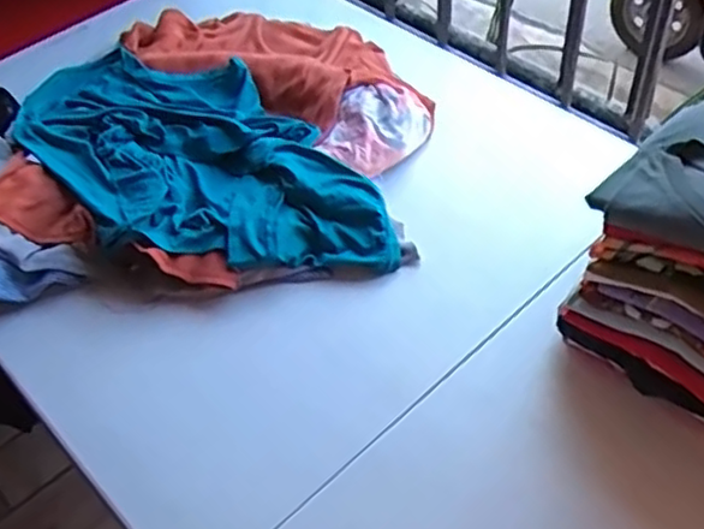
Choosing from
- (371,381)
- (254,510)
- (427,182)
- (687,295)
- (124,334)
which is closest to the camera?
(687,295)

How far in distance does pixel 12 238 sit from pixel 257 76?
380mm

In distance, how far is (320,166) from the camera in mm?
880

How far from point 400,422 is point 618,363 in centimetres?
21.5

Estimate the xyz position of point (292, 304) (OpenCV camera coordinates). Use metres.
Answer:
(-0.066, 0.045, 0.832)

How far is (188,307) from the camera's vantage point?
0.841 meters

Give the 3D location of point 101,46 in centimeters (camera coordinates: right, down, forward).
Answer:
(-43.1, -37.5, 131.4)

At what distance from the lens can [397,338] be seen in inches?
31.18

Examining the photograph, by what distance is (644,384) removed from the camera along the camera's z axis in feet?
2.252

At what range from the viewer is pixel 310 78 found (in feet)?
3.328

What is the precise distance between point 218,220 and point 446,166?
1.100ft

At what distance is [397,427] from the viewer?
28.49 inches

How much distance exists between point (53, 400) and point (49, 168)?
272mm

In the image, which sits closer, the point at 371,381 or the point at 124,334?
the point at 371,381

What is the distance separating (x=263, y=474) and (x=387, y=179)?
41.7 centimetres

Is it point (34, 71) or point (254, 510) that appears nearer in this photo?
point (254, 510)

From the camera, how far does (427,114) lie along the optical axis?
3.288 feet

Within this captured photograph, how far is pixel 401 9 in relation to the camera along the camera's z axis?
4.037 feet

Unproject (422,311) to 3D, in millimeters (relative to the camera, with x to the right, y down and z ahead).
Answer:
(77, 52, 810)

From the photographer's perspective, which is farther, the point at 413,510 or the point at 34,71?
the point at 34,71

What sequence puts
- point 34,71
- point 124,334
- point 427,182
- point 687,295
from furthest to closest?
point 34,71
point 427,182
point 124,334
point 687,295

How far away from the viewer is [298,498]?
0.682m

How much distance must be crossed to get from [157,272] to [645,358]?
0.526 meters
